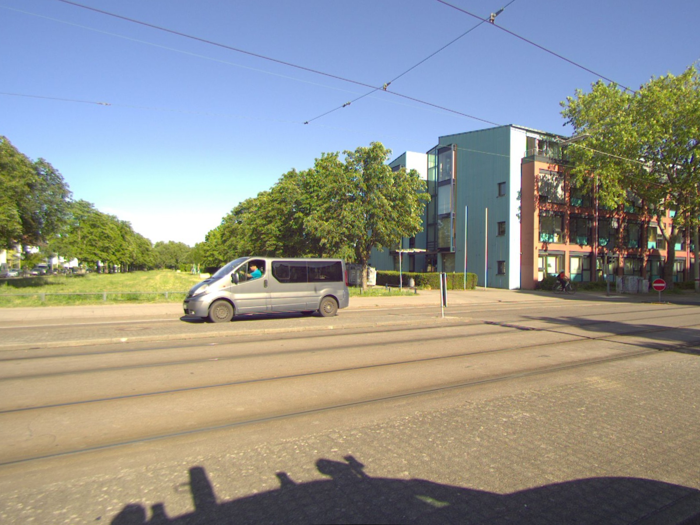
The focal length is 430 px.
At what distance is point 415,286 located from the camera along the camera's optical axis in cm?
3069

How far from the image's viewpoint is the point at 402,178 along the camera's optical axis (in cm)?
2755

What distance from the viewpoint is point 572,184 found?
37202mm

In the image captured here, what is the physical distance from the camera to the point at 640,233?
41366 millimetres

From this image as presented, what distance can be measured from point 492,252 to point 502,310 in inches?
915

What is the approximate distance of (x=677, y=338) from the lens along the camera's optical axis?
9.08 m

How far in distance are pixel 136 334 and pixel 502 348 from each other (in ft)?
23.2

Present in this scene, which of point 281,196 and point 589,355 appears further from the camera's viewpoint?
point 281,196

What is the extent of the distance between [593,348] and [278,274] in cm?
906

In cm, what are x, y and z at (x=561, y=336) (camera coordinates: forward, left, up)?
(934, -467, -156)

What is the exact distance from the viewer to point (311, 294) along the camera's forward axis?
14.0 metres

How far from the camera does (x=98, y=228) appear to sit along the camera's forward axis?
236ft

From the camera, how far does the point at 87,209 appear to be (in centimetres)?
7213

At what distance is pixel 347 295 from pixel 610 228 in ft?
118

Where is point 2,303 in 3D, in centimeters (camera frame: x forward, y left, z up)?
(1568, 1235, -140)

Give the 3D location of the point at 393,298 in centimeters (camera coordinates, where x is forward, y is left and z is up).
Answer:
(2137, -218, -172)

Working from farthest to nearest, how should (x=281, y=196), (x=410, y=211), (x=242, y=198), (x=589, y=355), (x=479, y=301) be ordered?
1. (x=242, y=198)
2. (x=281, y=196)
3. (x=410, y=211)
4. (x=479, y=301)
5. (x=589, y=355)

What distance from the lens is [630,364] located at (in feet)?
21.9

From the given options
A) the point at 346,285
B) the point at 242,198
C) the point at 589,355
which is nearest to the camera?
the point at 589,355

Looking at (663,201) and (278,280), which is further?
(663,201)

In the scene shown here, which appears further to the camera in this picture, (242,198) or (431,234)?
(242,198)

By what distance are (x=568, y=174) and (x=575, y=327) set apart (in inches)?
1022

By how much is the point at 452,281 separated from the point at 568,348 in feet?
83.5
